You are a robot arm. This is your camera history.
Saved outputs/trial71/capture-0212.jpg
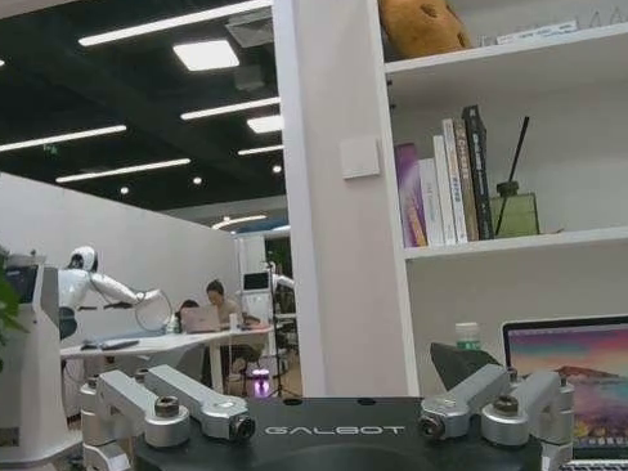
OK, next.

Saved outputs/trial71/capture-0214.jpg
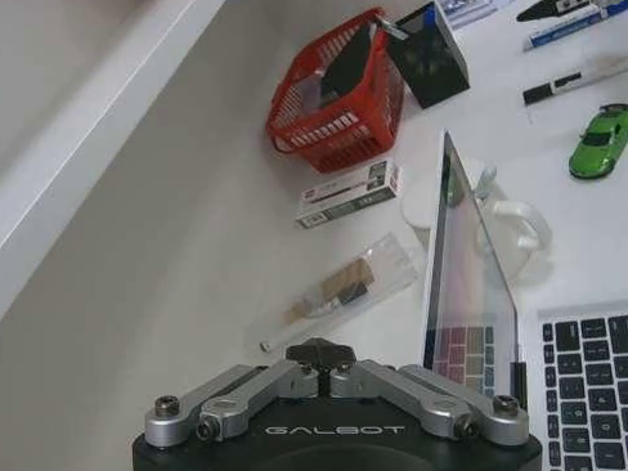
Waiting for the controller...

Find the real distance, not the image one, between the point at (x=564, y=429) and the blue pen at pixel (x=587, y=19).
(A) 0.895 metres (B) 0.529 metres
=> (B)
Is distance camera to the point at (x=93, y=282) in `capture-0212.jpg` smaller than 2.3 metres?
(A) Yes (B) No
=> (B)
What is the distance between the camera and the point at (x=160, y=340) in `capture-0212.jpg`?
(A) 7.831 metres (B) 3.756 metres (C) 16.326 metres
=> (B)
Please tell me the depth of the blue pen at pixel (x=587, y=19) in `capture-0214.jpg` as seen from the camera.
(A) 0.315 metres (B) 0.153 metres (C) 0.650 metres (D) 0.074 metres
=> (C)
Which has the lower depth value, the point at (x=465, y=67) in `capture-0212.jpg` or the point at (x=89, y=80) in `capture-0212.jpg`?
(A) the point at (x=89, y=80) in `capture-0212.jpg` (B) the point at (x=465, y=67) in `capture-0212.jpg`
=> (B)
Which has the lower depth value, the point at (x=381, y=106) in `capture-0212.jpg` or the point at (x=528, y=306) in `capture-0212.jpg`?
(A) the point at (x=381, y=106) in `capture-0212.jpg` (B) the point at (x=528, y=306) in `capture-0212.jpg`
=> (A)
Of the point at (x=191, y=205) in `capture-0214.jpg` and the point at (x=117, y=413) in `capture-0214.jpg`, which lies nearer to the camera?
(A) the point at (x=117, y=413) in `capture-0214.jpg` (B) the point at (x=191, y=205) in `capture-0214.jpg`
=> (A)
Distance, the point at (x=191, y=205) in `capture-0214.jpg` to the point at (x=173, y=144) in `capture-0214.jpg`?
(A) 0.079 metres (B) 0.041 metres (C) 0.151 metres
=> (A)
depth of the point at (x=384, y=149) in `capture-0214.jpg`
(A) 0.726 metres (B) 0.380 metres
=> (A)
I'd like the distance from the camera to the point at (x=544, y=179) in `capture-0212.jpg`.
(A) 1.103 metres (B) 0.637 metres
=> (A)
